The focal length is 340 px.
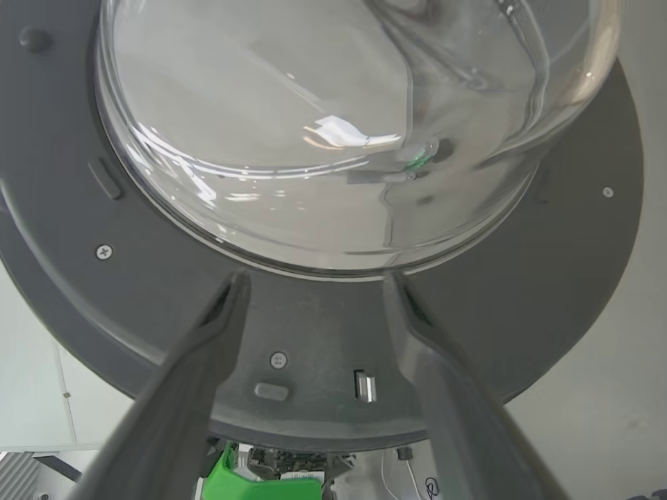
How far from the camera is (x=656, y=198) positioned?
1.664ft

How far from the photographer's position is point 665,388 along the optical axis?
449 millimetres

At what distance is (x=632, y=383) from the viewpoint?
0.49 m

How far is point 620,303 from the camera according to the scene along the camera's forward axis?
53.7 centimetres

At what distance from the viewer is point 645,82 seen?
1.799 feet

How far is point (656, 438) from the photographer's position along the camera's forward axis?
44.5 centimetres

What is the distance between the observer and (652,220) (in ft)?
1.67

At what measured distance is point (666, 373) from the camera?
452 mm

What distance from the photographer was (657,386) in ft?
1.51
